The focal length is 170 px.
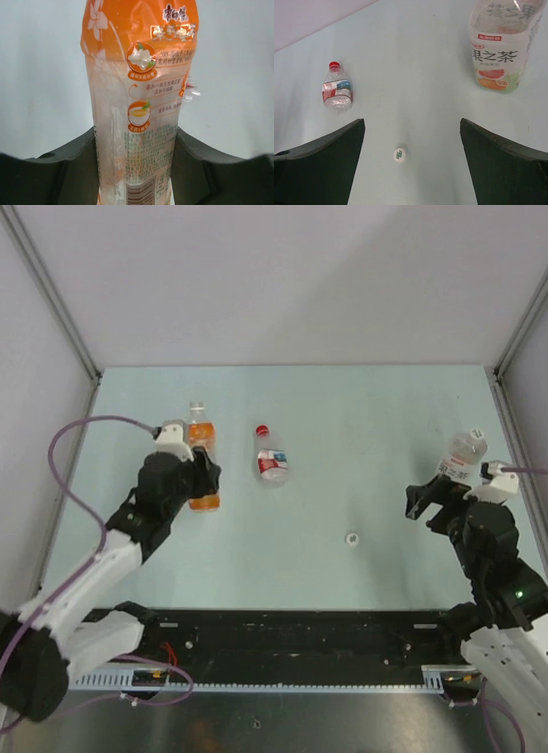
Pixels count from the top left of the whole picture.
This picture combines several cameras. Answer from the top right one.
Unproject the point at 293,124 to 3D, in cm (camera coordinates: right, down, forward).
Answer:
(-40.3, 7.0, 56.0)

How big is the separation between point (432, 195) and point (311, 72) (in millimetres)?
592

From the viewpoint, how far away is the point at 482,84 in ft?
1.043

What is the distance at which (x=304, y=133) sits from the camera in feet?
1.718

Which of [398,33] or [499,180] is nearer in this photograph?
[499,180]

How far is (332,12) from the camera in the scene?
64.5cm

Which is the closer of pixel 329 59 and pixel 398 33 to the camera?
pixel 398 33

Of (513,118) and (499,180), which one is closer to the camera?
(499,180)

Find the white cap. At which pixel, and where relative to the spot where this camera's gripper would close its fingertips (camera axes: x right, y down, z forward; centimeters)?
[400,154], offset (-2.7, 9.4, 21.6)

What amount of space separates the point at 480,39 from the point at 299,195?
0.218 meters

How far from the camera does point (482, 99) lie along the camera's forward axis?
0.336 metres

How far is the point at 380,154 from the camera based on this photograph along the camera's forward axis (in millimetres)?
390

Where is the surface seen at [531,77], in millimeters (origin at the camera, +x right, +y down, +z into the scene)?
(224, -49, 312)

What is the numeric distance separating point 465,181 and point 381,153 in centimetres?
19.0

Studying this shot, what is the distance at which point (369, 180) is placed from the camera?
14.96 inches

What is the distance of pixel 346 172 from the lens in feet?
0.358

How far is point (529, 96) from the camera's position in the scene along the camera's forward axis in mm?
303

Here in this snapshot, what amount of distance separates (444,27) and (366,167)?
40.3cm
